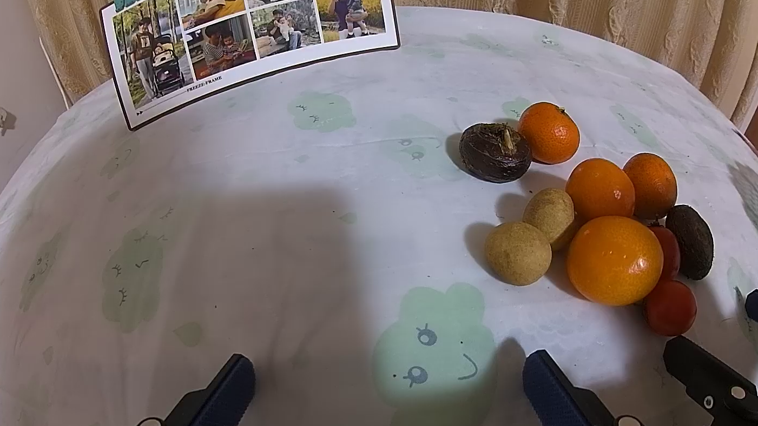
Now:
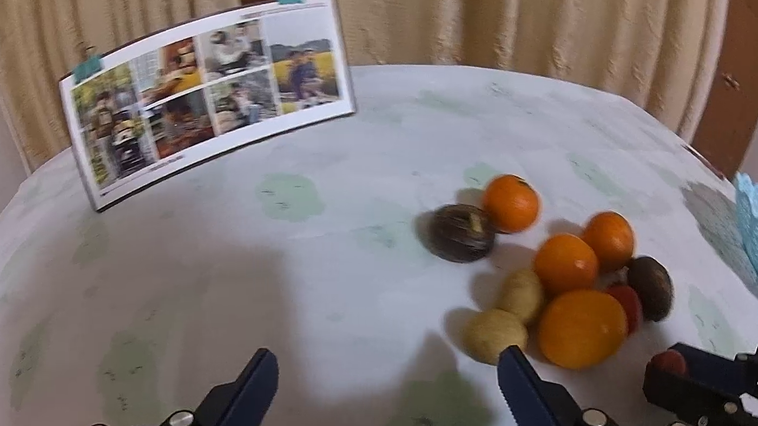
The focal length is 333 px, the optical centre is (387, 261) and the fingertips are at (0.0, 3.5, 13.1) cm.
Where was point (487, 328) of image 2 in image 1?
[509, 237]
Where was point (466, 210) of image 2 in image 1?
[499, 127]
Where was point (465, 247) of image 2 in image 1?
[496, 163]
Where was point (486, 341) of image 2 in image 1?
[507, 252]
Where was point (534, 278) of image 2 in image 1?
[566, 198]
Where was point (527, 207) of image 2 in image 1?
[565, 136]
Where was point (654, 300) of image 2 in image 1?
[694, 251]
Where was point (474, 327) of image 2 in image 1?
[495, 236]
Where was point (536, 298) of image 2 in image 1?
[568, 219]
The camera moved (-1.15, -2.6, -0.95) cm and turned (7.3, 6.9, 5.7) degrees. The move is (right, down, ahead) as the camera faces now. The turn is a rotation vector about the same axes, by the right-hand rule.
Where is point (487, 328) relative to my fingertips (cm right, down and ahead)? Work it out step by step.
In image 1: (509, 237)
Lens distortion: too large to triangulate
Depth ≈ 13.9 cm
Right of the camera ≈ 4.4 cm
Down from the camera ≈ 2.9 cm
From the fingertips = (right, down, depth) - fingertips = (4.4, 2.9, 13.9) - (0.0, 3.5, 13.1) = (4.4, -0.6, 0.8) cm
Would the fingertips close on that exact spot? maybe
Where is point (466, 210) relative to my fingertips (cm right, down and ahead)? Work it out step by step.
In image 1: (499, 127)
Lens distortion: too large to triangulate
Depth ≈ 18.7 cm
Right of the camera ≈ 4.5 cm
Down from the camera ≈ -3.0 cm
From the fingertips = (right, down, depth) - fingertips = (4.5, -3.0, 18.7) - (0.0, 3.5, 13.1) = (4.5, -6.5, 5.6) cm
Would the fingertips close on that exact spot? no
